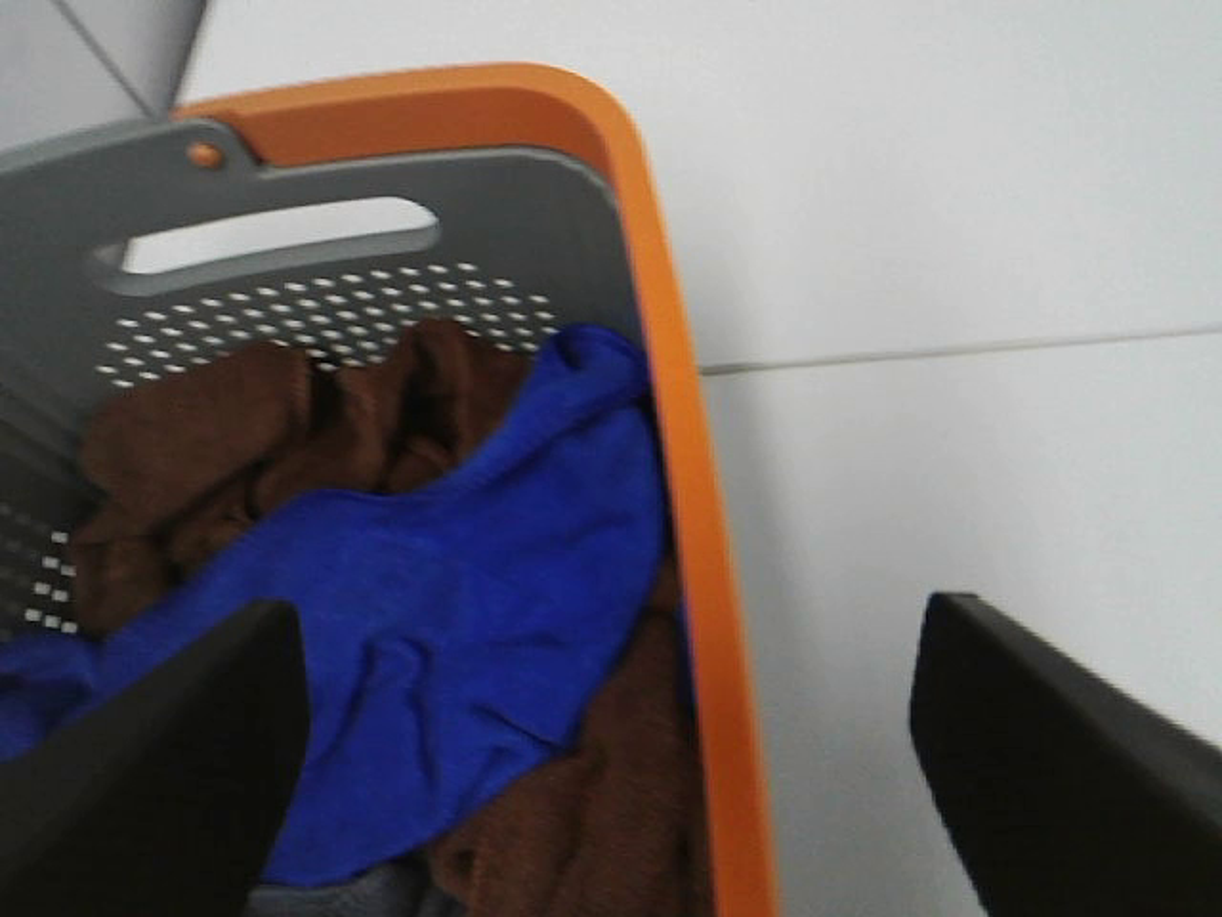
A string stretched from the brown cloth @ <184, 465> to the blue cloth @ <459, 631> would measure 4.7 in.
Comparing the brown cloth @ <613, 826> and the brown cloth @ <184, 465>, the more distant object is the brown cloth @ <184, 465>.
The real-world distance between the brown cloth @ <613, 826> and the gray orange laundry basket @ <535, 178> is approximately 7.4 in.
